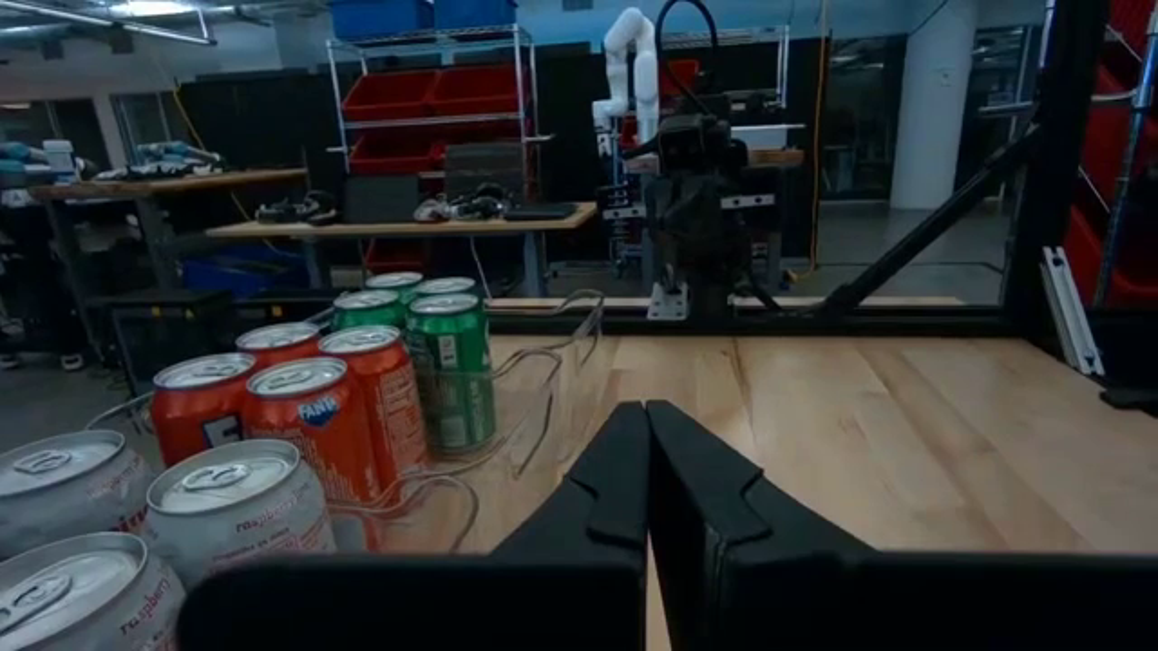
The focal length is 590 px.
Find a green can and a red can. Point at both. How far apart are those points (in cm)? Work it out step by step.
Green can: at (447, 344), depth ~ 45.7 cm
Red can: at (199, 398), depth ~ 32.8 cm
Offset across the image ~ 11.5 cm
Depth offset = 45.7 - 32.8 = 12.9 cm
Distance = sqrt(offset across the image**2 + depth offset**2) = sqrt(11.5**2 + 12.9**2) = 17.3 cm
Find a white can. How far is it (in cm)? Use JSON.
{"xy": [91, 594], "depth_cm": 17.6}
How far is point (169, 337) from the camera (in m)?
2.517
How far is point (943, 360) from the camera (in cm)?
62.8
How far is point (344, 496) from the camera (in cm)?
34.0
